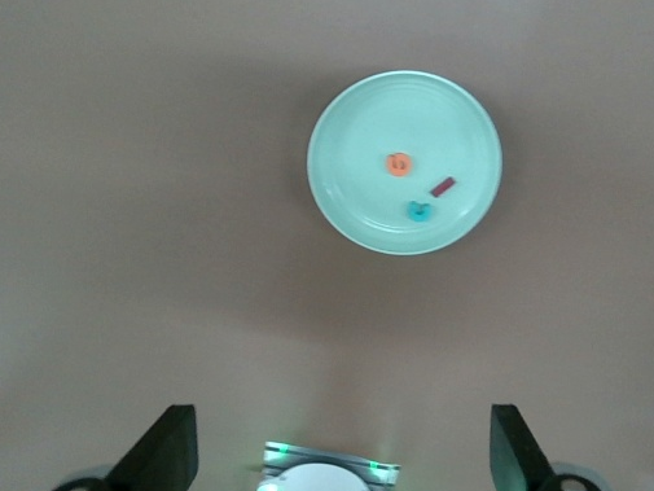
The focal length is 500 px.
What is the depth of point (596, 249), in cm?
57.8
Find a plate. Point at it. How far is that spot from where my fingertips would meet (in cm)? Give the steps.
Where the fingertips would meet: at (345, 415), depth: about 16.4 cm
Plate: at (403, 154), depth: about 53.5 cm
Ahead = object depth - fingertip depth = 53.5 - 16.4 = 37.1 cm
Right of the fingertips: about 3.8 cm
Down from the fingertips: about -13.8 cm
Distance = sqrt(ahead^2 + right^2 + down^2) = sqrt(37.1^2 + 3.8^2 + (-13.8)^2) = 39.8 cm
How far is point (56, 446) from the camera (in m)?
0.736
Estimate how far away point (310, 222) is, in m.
0.574
